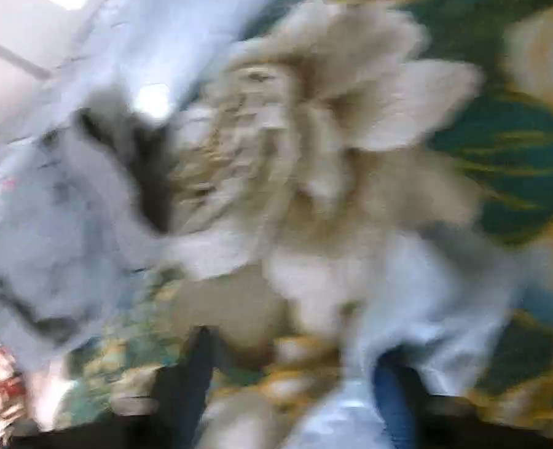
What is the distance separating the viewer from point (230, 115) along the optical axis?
0.28 metres

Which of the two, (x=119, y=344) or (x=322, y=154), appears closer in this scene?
(x=322, y=154)

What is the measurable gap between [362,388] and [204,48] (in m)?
0.28

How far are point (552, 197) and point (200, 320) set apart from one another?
19.9 centimetres

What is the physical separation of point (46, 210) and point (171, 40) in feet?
0.64

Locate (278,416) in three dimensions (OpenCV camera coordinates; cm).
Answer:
(0.0, 9.1, 16.4)

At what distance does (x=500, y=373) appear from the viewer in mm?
108

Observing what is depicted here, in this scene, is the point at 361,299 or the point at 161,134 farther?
the point at 161,134

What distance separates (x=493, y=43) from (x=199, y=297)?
0.22m

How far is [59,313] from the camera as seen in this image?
32.6 cm

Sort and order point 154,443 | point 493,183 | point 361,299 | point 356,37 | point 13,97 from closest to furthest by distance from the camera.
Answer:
1. point 154,443
2. point 493,183
3. point 361,299
4. point 356,37
5. point 13,97

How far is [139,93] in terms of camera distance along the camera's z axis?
1.012 ft

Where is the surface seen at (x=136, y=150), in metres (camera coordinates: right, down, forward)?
(-0.121, -0.064, 0.307)

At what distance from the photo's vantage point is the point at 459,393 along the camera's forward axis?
0.379 ft

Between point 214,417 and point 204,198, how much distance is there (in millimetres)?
146

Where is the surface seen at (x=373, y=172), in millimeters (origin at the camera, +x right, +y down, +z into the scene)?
(46, -25, 177)

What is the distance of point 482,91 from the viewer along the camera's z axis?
0.485 ft

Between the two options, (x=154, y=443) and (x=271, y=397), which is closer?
(x=154, y=443)

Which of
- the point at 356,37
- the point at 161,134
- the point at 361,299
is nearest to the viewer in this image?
the point at 361,299

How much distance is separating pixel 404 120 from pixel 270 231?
0.307 feet

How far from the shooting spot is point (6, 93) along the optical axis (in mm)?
1226

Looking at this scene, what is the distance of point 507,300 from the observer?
0.12m

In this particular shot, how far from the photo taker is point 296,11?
0.897 ft
